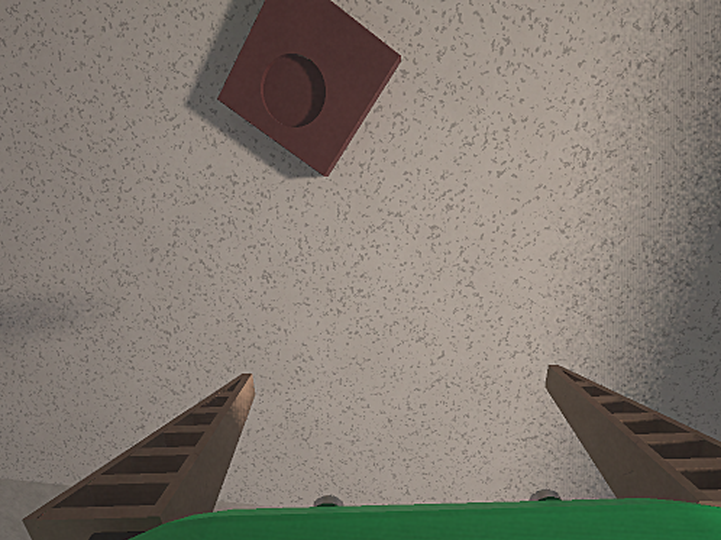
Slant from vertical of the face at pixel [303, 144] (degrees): 90
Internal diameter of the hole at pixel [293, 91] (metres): 0.037
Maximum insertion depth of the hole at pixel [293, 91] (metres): 0.004
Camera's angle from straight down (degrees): 17
